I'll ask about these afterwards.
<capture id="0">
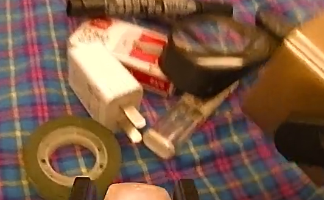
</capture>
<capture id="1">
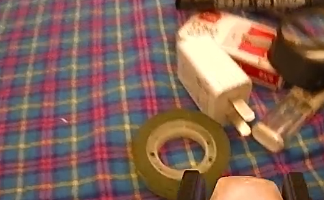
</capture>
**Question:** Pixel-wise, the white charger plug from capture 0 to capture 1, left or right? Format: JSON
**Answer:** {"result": "right"}

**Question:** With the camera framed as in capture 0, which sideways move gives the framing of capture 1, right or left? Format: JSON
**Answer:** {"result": "left"}

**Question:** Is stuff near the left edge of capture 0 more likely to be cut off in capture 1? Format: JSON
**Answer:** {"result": "no"}

